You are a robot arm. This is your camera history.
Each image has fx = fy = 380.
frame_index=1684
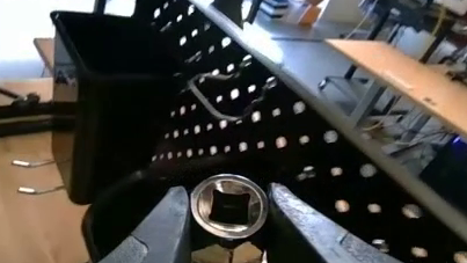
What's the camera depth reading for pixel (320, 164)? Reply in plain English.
Somewhere near 0.7ft.

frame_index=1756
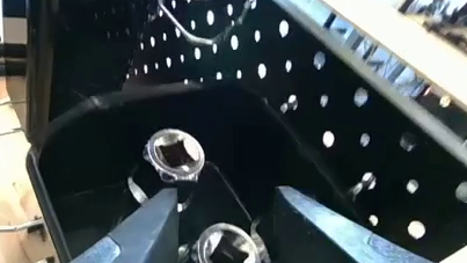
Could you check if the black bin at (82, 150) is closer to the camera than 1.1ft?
yes

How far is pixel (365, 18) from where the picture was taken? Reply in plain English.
Roughly 7.5ft.

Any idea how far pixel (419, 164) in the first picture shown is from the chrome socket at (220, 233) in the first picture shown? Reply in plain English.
It's about 10.4ft.

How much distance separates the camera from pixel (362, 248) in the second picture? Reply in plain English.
Around 0.2ft.

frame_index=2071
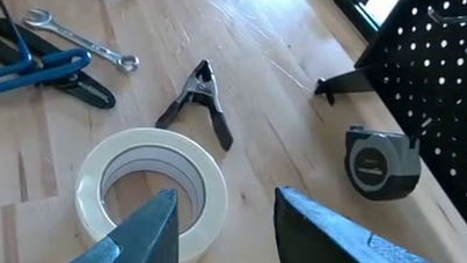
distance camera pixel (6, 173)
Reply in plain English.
Around 0.9ft.

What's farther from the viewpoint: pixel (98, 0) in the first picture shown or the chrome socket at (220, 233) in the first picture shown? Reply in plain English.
My answer is pixel (98, 0) in the first picture shown.

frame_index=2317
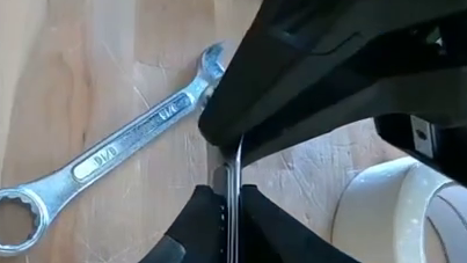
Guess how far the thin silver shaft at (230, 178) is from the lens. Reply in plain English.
Maybe 0.3ft.

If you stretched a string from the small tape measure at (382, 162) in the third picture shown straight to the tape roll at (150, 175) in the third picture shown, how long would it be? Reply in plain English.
I'd say 0.6ft.

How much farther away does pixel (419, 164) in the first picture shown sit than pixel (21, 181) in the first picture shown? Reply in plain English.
Something like 7.6ft.

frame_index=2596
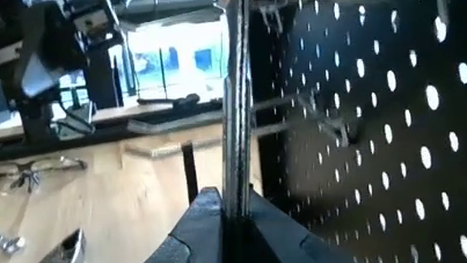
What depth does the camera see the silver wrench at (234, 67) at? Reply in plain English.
About 0.3ft.

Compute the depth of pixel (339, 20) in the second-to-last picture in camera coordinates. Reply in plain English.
0.3ft, roughly.

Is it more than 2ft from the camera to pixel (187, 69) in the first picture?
no

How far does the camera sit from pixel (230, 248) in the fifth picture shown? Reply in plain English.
0.3ft, roughly.

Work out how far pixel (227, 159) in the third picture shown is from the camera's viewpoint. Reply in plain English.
Estimated at 1.2ft.

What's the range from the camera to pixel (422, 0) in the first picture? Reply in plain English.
I'd estimate 9.5ft.

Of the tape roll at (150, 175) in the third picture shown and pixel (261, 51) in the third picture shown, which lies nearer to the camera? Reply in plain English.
The tape roll at (150, 175) in the third picture shown is the nearer one.

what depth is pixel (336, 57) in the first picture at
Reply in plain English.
Its depth is about 13.4ft.

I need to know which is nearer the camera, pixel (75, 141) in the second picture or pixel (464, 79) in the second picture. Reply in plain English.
That's pixel (75, 141) in the second picture.

